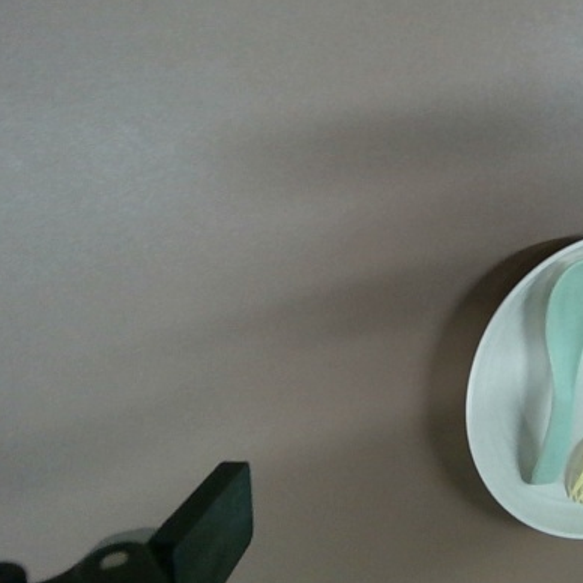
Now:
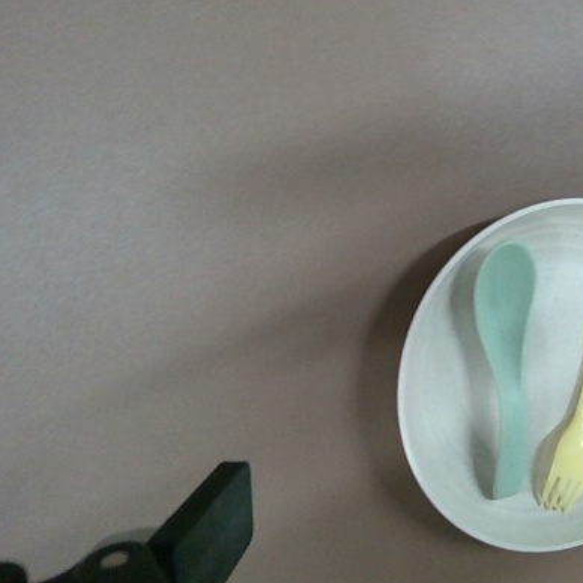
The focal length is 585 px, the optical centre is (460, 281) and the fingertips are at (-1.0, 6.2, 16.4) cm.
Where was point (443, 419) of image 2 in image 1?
[500, 407]
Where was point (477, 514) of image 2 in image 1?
[514, 494]
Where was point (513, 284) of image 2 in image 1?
out of view
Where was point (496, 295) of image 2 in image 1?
[567, 304]
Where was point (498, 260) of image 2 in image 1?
[574, 274]
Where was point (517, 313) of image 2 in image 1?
[582, 323]
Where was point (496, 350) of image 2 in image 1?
[558, 354]
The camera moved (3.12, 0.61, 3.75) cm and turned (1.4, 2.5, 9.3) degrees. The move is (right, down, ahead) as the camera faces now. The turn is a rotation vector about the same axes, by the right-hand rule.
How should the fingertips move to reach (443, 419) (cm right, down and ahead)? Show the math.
In image 1: (500, 407)
Lens distortion: small
Without the rotation = (500, 407) rotated by (-1.4, -2.5, -9.3) degrees = (496, 416)
Shift in x = 496 − 443 = 53 px
Pixels from centre = 496 − 460 = 36 px
Depth = (focal length × move right − pixels from centre × move ahead) ÷ shift = (585 × 3.12 − 36 × 3.75) ÷ 53 = (1825.2 − 135) ÷ 53 = 1690.2 ÷ 53 = 31.9 cm
Right of the camera = (x − centre x) × depth ÷ focal length = (443 − 460) × 31.9 ÷ 585 = -0.9 cm
Down from the camera = (y − centre y) × depth ÷ focal length = (419 − 281) × 31.9 ÷ 585 = 7.5 cm
Offset = (right, down, depth) − fingertips = (-0.9, 7.5, 31.9) − (-1.0, 6.2, 16.4) = (0.1, 1.3, 15.5) cm
Between the fingers? no
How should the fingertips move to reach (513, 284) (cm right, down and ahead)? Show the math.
In image 1: out of view, so can't triangulate
Depth by eye ≈ 30.8 cm
Right of the camera = (x − centre x) × depth ÷ focal length = (513 − 460) × 30.8 ÷ 585 = 2.8 cm
Down from the camera = (y − centre y) × depth ÷ focal length = (284 − 281) × 30.8 ÷ 585 = 0.2 cm
Offset = (right, down, depth) − fingertips = (2.8, 0.2, 30.8) − (-1.0, 6.2, 16.4) = (3.8, -6.0, 14.4) cm
Between the fingers? no
